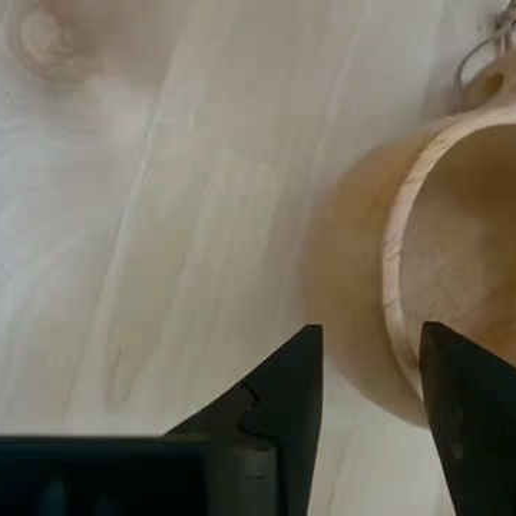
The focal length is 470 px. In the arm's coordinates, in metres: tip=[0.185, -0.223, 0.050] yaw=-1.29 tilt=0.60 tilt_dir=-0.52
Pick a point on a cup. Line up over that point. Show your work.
Cup: pixel (500, 258)
Spot straight below the gripper: (265, 324)
Error right in the picture ≈ 0.074 m
Error up in the picture ≈ 0.023 m
Picture right, in the arm's axes = (cos(yaw), sin(yaw)) = (cos(-1.29), sin(-1.29)) = (0.277, -0.961)
Picture up, in the arm's axes = (-sin(yaw), cos(yaw)) = (0.961, 0.277)
Move = error right × picture right + error up × picture up = 0.074 × (0.277, -0.961) + 0.023 × (0.961, 0.277) = (0.043, -0.065) m
Goal = tip + move = (0.185, -0.223) + (0.043, -0.065) = (0.228, -0.288) m
Length of the move = √(0.043² + (-0.065)²) = 0.078 m
Lined up before the move (within 0.02 m)? 0.078 ≥ 0.02, so no
